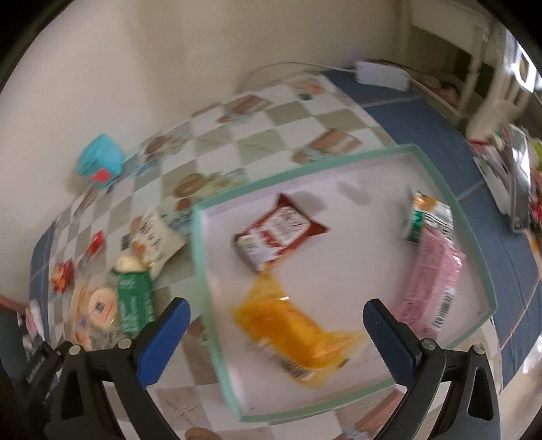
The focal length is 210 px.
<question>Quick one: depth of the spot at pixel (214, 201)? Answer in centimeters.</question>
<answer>Roughly 22.9 centimeters</answer>
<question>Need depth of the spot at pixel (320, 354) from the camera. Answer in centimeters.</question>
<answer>Roughly 13.8 centimeters</answer>
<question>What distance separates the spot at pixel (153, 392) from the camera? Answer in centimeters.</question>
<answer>Roughly 17.5 centimeters</answer>
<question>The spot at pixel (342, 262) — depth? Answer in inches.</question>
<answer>Roughly 7.9 inches</answer>
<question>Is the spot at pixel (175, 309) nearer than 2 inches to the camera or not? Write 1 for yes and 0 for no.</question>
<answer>0</answer>
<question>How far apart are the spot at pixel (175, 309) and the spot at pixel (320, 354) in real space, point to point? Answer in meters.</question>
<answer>Roughly 0.110 meters</answer>
